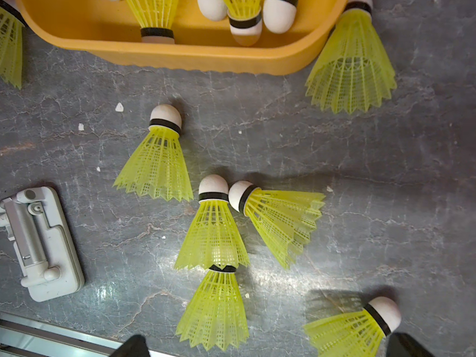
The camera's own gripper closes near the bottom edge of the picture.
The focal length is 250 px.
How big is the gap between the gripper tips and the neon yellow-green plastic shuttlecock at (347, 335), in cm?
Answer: 13.1cm.
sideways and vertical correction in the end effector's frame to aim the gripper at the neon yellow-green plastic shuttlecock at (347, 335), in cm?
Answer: Right 6.3cm; down 8.7cm.
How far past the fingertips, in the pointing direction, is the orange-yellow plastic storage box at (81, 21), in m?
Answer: 0.212m.
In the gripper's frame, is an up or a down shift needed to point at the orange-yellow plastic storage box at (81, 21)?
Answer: Up.
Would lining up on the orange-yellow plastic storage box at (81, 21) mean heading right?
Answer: No.
